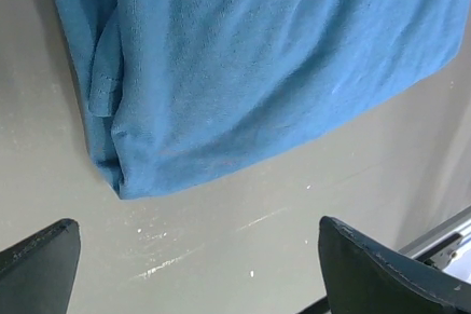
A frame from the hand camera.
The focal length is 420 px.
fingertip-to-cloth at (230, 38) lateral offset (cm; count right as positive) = 1.3
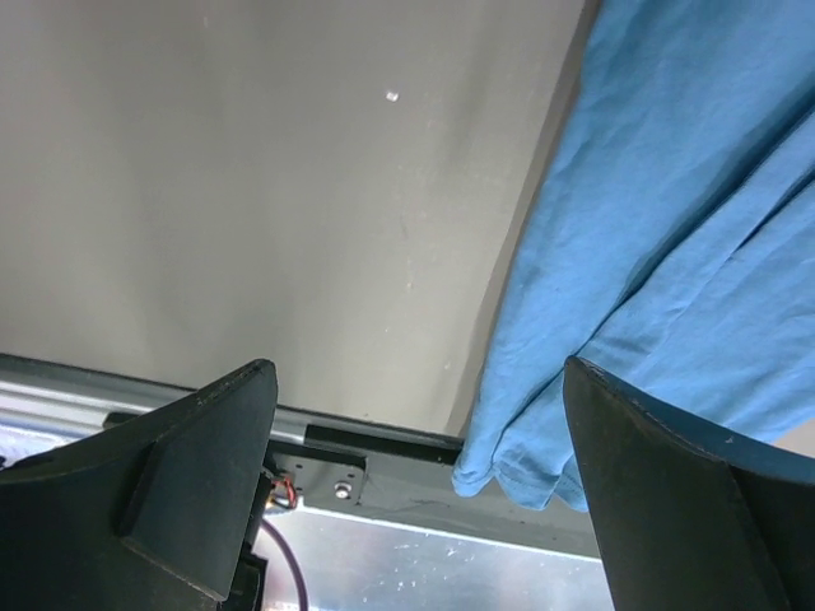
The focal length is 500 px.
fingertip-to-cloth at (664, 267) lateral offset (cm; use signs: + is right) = 10.4
